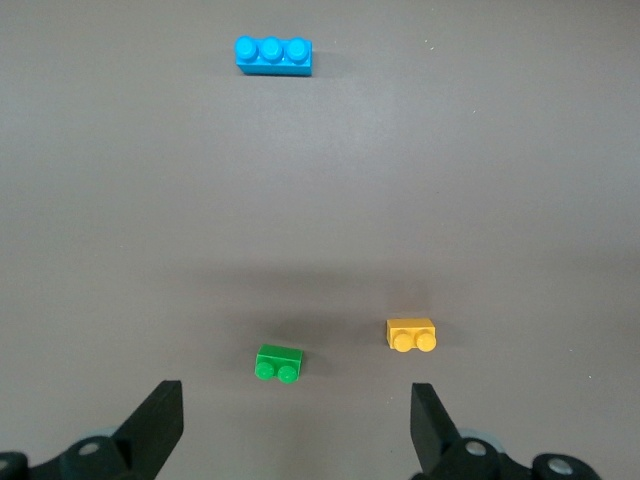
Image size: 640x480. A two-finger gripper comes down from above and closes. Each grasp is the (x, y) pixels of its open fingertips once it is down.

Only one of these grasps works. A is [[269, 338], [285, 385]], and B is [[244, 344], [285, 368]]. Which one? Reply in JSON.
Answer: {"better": "A", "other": "finger_hits_object"}

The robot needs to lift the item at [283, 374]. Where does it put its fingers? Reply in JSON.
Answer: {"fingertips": [[277, 383], [279, 338]]}

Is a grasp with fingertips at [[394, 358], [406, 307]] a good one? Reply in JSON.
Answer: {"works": true}

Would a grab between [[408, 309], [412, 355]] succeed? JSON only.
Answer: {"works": true}

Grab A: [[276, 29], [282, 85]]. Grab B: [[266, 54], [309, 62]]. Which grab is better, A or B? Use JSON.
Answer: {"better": "A", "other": "too_narrow"}

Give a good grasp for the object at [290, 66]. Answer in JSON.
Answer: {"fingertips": [[273, 34], [273, 80]]}

